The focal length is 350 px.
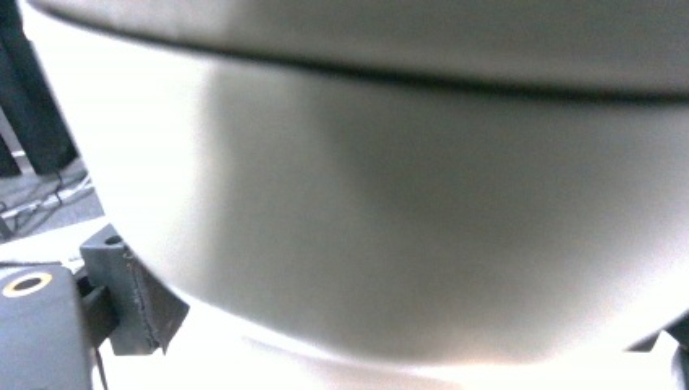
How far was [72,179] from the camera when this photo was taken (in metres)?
1.684

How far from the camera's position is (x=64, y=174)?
1.713 metres

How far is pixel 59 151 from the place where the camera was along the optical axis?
5.522 ft

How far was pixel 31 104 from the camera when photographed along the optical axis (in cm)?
154.6

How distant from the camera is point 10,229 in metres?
1.389

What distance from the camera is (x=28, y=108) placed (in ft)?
5.060

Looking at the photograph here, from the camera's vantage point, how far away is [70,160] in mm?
1733

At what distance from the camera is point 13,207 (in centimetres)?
149.9
